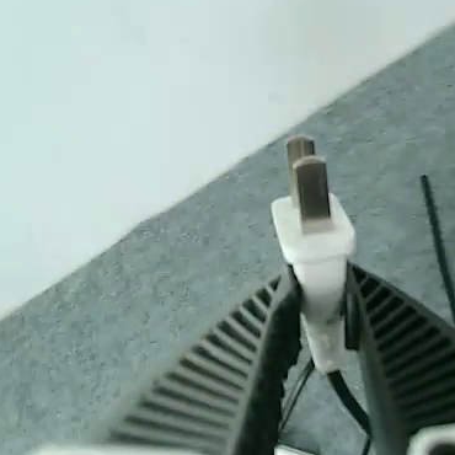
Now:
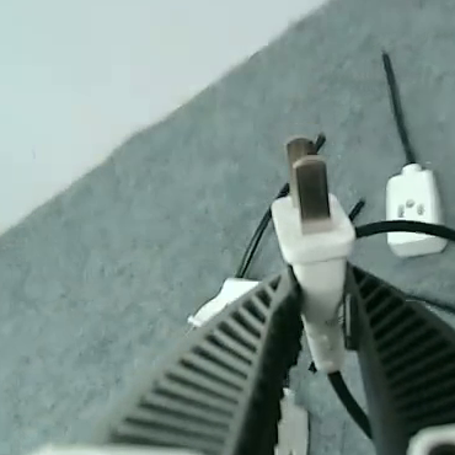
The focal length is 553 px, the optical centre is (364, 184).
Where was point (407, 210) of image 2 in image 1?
out of view
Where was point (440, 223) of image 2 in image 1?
out of view
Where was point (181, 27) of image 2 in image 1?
[202, 129]
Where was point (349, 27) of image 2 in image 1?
[380, 136]
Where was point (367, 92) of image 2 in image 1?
[403, 229]
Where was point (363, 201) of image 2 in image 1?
hidden
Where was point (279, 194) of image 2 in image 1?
hidden
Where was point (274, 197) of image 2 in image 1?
hidden
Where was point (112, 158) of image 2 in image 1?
[117, 249]
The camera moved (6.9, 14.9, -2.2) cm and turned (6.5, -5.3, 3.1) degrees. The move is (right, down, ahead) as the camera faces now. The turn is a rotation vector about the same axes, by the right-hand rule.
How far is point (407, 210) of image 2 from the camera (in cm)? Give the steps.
In image 1: out of view, so can't triangulate
Depth by eye ≈ 32.3 cm
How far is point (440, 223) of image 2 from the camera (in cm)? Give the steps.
In image 1: out of view, so can't triangulate
Depth by eye ≈ 32.1 cm
